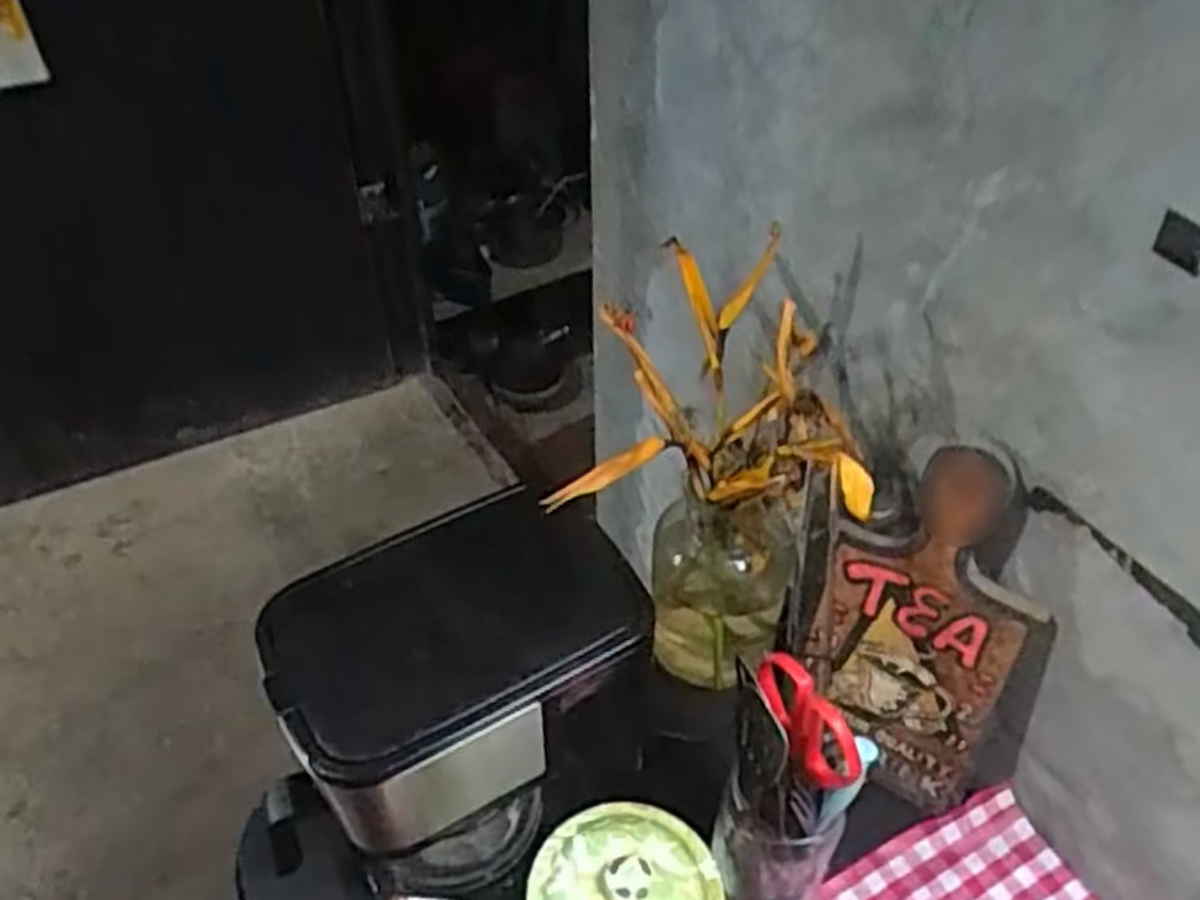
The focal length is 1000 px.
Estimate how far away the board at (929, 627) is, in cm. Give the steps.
Edges: (943, 445), (940, 810)
Physical size ≈ 24.8 cm
Apparent size = sqrt((943 - 940)^2 + (810 - 445)^2) = 365 px
Distance = focal length * physical size / apparent size = 1000 * 24.8 / 365 = 67.9 cm
